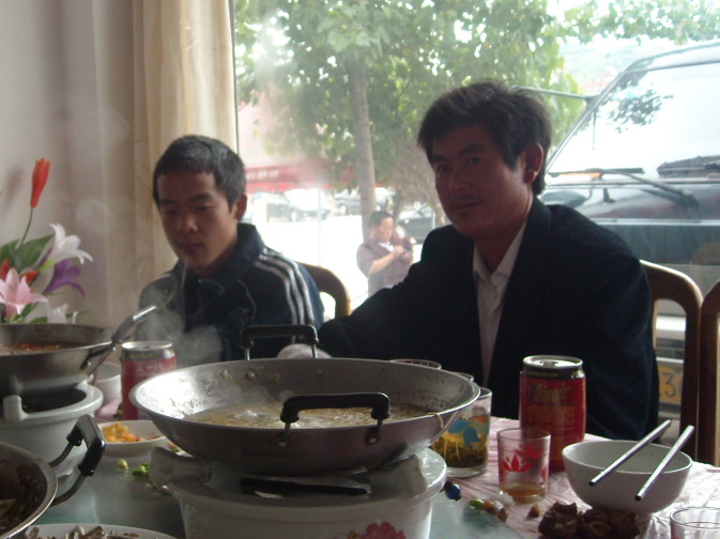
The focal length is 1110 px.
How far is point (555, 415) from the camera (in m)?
1.124
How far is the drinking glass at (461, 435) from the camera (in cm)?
114.7
